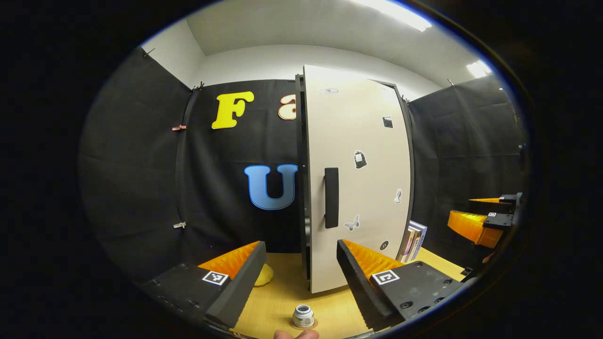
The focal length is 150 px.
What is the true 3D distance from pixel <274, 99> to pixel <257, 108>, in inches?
5.5in.
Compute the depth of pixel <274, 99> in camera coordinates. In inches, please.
35.8in.
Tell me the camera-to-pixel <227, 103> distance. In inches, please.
33.7in.
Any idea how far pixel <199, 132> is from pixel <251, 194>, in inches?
23.4in.
